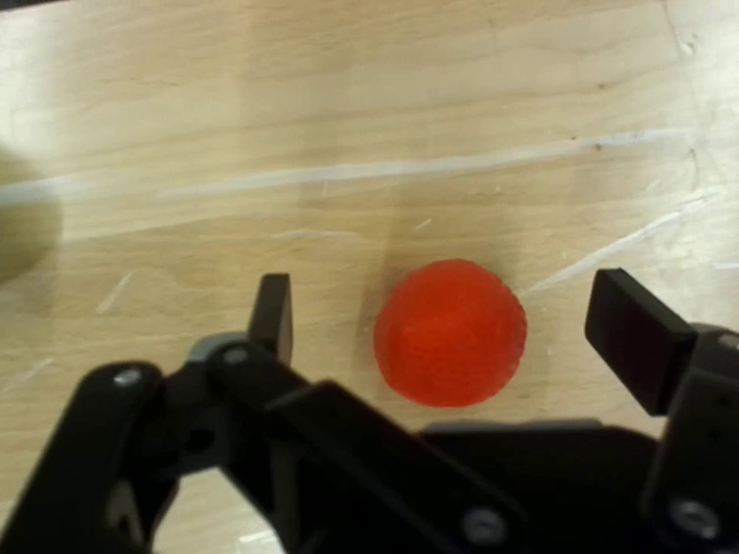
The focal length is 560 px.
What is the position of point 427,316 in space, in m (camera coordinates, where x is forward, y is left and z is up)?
(0.150, -0.015, -0.011)

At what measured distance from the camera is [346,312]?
7.58 inches

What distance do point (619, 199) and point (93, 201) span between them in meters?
0.174

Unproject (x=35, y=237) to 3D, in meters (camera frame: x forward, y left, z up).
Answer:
(0.188, 0.112, 0.013)

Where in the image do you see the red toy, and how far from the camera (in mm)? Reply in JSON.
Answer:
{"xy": [449, 332], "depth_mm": 149}

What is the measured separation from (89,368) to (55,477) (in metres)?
0.125

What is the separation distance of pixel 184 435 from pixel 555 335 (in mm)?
134

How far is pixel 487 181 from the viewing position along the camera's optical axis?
0.187 metres

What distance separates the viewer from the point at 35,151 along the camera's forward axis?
0.184 metres

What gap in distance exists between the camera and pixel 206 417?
105 millimetres

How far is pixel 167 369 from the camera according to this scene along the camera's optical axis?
19.5 centimetres

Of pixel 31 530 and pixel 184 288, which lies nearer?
pixel 31 530

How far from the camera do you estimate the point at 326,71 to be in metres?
0.182

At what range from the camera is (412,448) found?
3.17 inches

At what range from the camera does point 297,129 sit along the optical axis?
0.604 ft

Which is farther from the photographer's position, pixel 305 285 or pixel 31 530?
pixel 305 285

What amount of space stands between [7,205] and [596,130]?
0.642 feet
